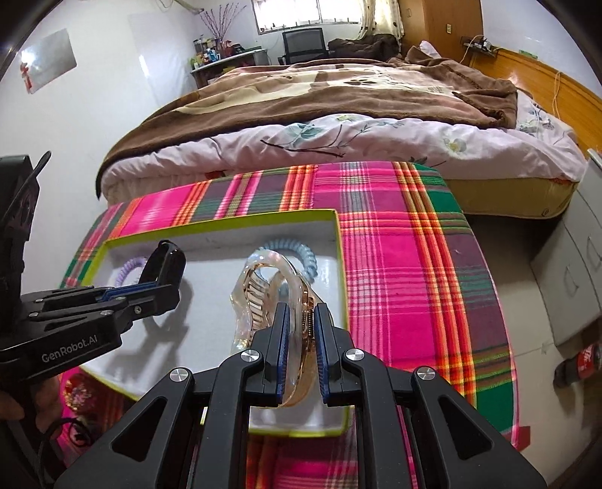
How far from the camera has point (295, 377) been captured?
10.2 centimetres

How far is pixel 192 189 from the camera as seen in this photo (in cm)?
29.8

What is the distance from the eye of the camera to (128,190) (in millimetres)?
604

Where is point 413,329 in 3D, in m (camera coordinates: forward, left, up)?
(0.140, -0.079, -0.053)

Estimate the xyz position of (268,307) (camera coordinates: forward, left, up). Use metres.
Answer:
(0.124, 0.017, -0.030)

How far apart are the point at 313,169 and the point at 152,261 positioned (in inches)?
8.15

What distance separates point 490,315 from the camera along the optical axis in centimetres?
12.9

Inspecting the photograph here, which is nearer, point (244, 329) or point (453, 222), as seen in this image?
point (244, 329)

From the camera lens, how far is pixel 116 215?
31.3 cm

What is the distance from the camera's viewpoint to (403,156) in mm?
448

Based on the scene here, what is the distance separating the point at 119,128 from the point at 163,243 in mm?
1708

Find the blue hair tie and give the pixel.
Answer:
(301, 252)

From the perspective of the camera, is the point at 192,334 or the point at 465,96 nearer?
the point at 192,334

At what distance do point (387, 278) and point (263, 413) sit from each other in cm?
13.1

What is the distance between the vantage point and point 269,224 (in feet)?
0.616

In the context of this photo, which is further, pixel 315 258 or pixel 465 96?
pixel 465 96

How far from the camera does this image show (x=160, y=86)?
1355mm

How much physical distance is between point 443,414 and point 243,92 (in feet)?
3.370
